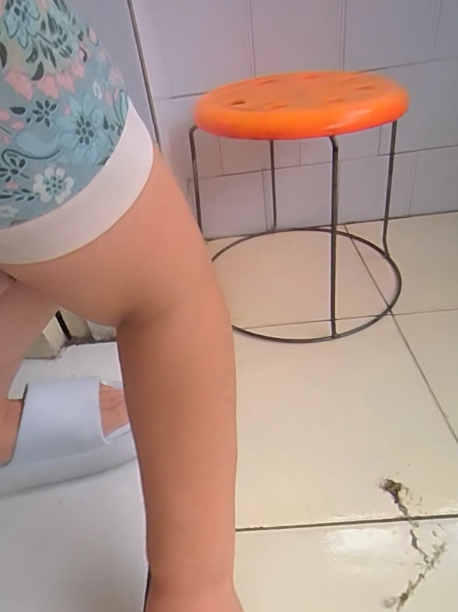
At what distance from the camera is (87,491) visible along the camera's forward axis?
0.45 metres

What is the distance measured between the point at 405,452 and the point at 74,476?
365mm

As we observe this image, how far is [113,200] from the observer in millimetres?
190

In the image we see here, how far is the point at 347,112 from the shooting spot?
1.576ft

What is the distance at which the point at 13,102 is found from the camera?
14.7 cm

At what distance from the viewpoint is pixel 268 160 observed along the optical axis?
765 millimetres

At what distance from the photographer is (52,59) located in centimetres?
15.6

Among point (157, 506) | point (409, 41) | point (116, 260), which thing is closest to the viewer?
point (116, 260)

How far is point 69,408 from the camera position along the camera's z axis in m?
0.45

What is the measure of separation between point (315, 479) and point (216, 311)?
0.29 meters

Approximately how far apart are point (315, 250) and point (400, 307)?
7.72 inches

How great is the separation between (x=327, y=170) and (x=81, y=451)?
0.61 m

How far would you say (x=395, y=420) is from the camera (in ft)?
1.59

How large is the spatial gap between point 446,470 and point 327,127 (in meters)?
0.39

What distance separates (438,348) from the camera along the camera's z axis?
0.65 metres

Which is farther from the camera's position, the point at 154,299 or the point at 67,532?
the point at 67,532

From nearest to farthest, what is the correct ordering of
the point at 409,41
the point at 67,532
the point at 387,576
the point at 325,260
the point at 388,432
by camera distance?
1. the point at 387,576
2. the point at 67,532
3. the point at 388,432
4. the point at 409,41
5. the point at 325,260

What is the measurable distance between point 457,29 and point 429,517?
26.09 inches

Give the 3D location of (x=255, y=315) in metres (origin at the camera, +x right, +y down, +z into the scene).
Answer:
(0.043, 0.015, 0.662)

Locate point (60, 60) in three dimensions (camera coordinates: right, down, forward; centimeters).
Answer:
(-6.5, -9.4, 15.9)

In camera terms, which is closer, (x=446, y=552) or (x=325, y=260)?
(x=446, y=552)

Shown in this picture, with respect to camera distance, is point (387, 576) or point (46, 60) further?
point (387, 576)

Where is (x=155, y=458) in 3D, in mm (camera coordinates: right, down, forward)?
(-47, 97, 264)
